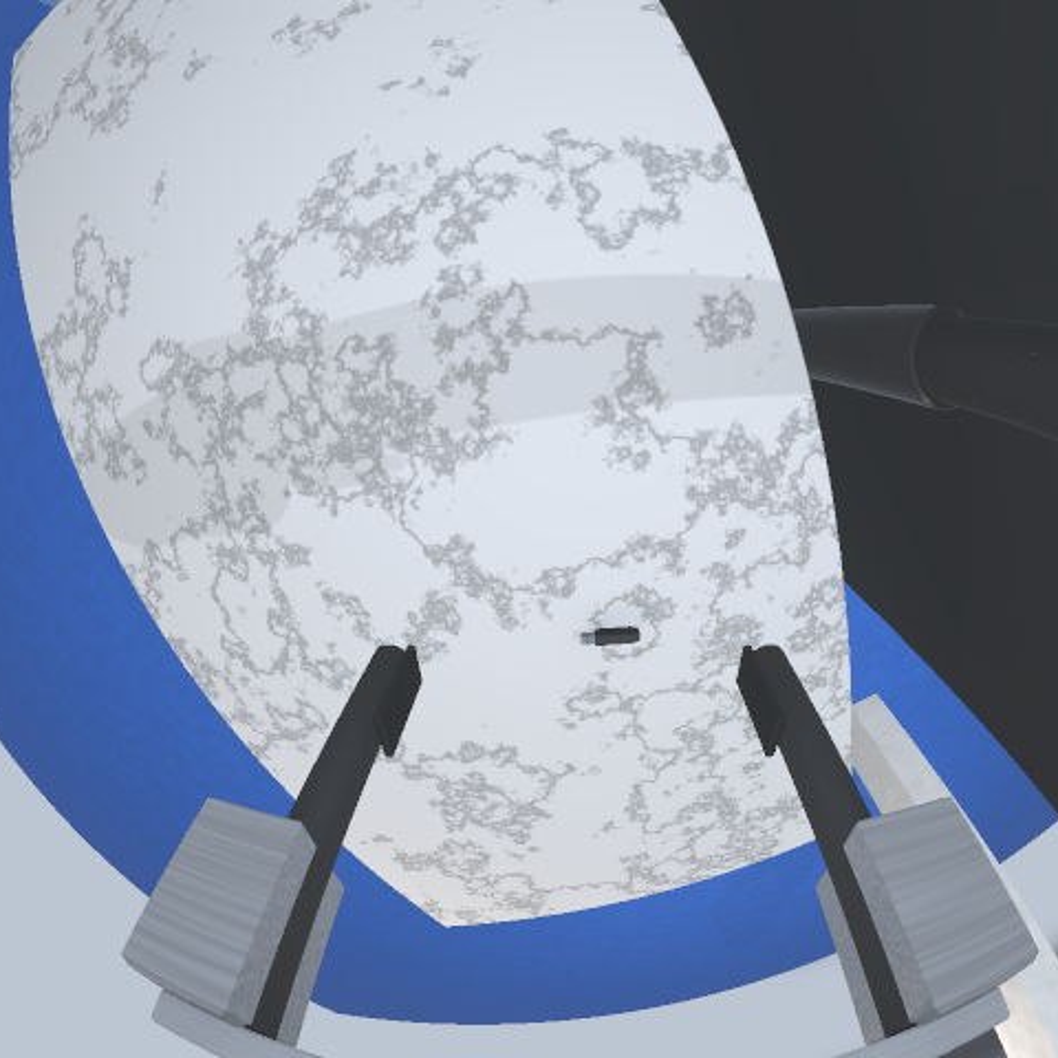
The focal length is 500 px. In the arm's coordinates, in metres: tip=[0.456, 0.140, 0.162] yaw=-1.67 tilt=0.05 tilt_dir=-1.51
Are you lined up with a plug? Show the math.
Plug: at (611, 635)
Going straight down, the gripper lands at: (561, 442)
Error right in the picture ≈ 0.040 m
Error up in the picture ≈ -0.157 m
Picture right, in the arm's axes = (cos(yaw), sin(yaw)) = (cos(-1.67), sin(-1.67)) = (-0.099, -0.995)
Picture up, in the arm's axes = (-sin(yaw), cos(yaw)) = (0.995, -0.099)
Move = error right · picture right + error up · picture up = 0.040 · (-0.099, -0.995) + (-0.157) · (0.995, -0.099) = (-0.160, -0.024) m
Goal = tip + move = (0.456, 0.140) + (-0.160, -0.024) = (0.296, 0.116) m
Length of the move = √((-0.160)² + (-0.024)²) = 0.162 m
Lined up (within 0.02 m)? 0.162 ≥ 0.02, so no
